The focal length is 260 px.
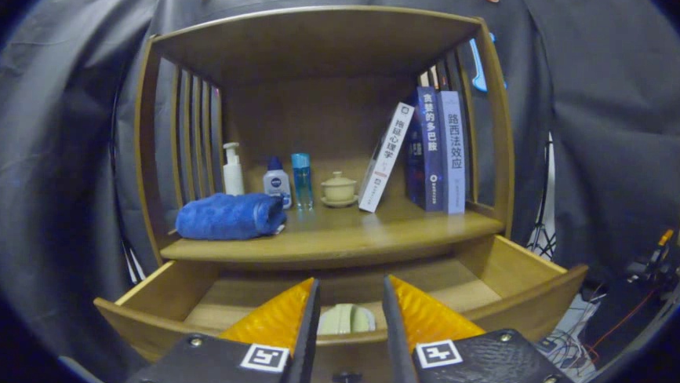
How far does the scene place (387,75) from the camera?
61.0 cm

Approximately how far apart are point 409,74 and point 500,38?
1.868 feet

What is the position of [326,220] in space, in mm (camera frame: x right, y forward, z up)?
(-25, 474, -61)

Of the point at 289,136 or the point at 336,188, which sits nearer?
the point at 336,188

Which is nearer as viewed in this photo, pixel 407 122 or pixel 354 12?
pixel 354 12

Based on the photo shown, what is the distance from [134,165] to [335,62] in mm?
634

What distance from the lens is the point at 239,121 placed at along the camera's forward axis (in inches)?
24.40

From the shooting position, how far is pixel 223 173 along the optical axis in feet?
1.883

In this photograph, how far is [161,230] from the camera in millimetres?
321

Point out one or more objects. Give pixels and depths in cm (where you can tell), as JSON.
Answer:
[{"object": "folded blue towel", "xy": [230, 216], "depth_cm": 36.4}, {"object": "clear blue bottle", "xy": [302, 180]}, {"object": "saucer", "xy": [340, 205], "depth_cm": 56.0}, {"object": "countertop", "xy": [347, 235], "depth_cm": 37.8}, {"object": "wooden cabinet", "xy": [314, 47], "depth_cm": 41.4}, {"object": "white pump bottle", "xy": [232, 169], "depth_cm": 55.0}]

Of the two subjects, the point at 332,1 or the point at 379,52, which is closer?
the point at 379,52

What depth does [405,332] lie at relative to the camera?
8.1 cm

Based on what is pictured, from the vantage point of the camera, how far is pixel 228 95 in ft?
1.979

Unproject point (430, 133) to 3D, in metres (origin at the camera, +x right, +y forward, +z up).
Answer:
(0.165, 0.441, 0.123)

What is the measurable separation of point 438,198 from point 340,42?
383 millimetres

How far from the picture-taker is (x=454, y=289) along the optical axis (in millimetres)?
358

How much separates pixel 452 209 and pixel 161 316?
20.32 inches

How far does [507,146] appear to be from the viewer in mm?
316
